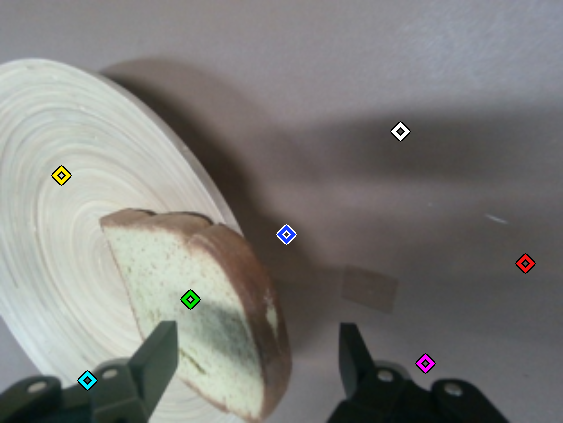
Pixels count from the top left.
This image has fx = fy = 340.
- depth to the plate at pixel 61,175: 9.9 inches
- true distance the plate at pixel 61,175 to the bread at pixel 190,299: 6.3 inches
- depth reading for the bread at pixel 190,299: 6.7 inches
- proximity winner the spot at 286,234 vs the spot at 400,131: the spot at 400,131
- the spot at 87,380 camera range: 4.5 inches
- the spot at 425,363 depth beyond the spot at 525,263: 1.4 inches
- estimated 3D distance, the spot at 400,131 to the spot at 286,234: 3.4 inches
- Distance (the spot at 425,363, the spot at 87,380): 6.5 inches
